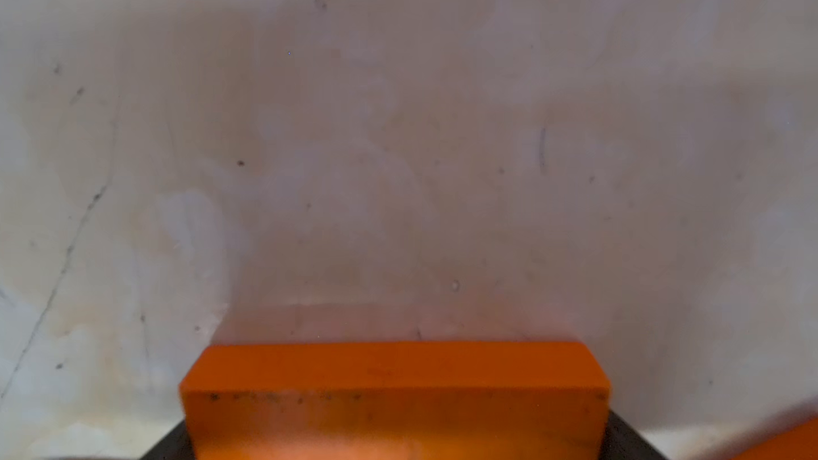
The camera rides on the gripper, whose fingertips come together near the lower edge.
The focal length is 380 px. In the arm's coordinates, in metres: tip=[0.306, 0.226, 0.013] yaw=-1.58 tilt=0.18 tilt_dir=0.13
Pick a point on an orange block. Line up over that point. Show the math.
Orange block: pixel (394, 416)
Where the gripper would land: (389, 440)
Gap right in the picture ≈ 0.001 m
Gap up in the picture ≈ 0.018 m
Picture right, in the arm's axes = (cos(yaw), sin(yaw)) = (cos(-1.58), sin(-1.58)) = (-0.009, -1.000)
Picture up, in the arm's axes = (-sin(yaw), cos(yaw)) = (1.000, -0.009)
Move = gap right × picture right + gap up × picture up = 0.001 × (-0.009, -1.000) + 0.018 × (1.000, -0.009) = (0.018, -0.001) m
Goal = tip + move = (0.306, 0.226) + (0.018, -0.001) = (0.324, 0.225) m
Length of the move = √(0.018² + (-0.001)²) = 0.018 m
Already lined up (within 0.02 m)? 0.018 < 0.02, so yes
